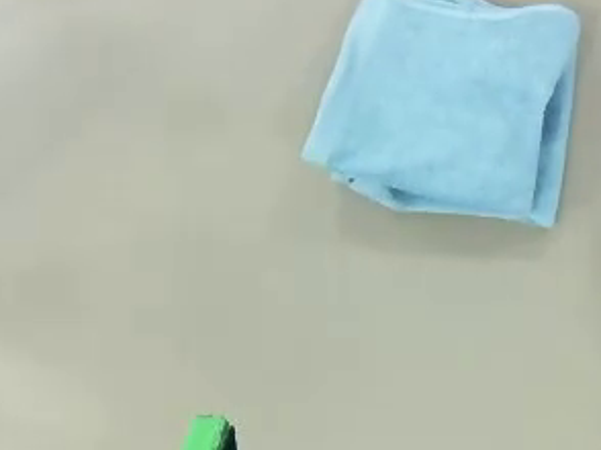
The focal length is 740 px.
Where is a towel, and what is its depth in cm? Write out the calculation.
Pixel: (448, 95)
Opposite edges: (329, 81), (570, 115)
Apparent size = sqrt((570 - 329)^2 + (115 - 81)^2) = 243 px
Physical size ≈ 19.2 cm
Depth = focal length * physical size / apparent size = 740 * 19.2 / 243 = 58.5 cm
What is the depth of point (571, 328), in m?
0.566
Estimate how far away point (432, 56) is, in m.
0.589
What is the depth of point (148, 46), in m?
0.651
